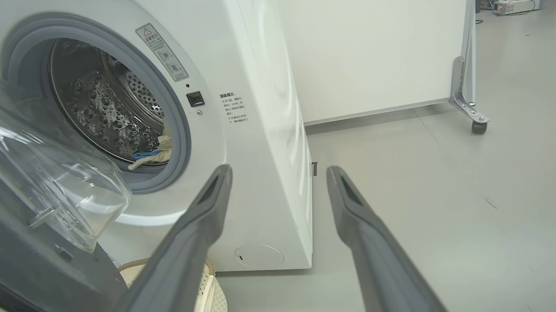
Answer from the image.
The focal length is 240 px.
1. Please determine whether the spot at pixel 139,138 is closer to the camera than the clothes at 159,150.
no
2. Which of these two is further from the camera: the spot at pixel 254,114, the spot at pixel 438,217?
the spot at pixel 438,217
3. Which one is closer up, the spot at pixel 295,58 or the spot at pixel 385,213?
the spot at pixel 385,213
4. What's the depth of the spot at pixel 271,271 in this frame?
22.7 inches
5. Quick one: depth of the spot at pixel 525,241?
19.8 inches
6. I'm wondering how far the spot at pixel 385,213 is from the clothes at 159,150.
22.4 inches
